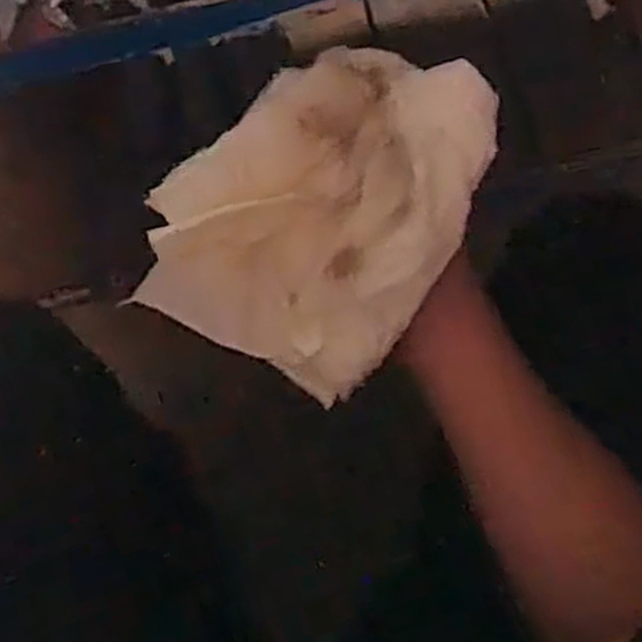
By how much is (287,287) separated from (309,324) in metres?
0.026

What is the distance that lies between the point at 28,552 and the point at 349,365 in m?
0.247

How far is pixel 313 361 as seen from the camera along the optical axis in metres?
0.543

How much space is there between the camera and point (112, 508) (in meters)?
0.622

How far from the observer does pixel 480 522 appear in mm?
548

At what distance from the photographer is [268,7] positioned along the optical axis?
0.561 m

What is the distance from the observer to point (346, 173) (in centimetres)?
57.8

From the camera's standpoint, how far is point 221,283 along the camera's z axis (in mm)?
548

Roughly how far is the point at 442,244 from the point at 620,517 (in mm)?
187

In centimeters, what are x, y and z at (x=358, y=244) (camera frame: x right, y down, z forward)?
(2.4, -4.7, 53.6)

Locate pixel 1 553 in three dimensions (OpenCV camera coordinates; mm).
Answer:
(-200, 143, 620)

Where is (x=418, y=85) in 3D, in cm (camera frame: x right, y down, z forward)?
(6.0, -14.5, 53.3)

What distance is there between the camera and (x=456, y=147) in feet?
1.725

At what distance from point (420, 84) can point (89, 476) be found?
0.334 metres

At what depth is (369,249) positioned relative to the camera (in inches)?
21.05

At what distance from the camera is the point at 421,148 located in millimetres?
528
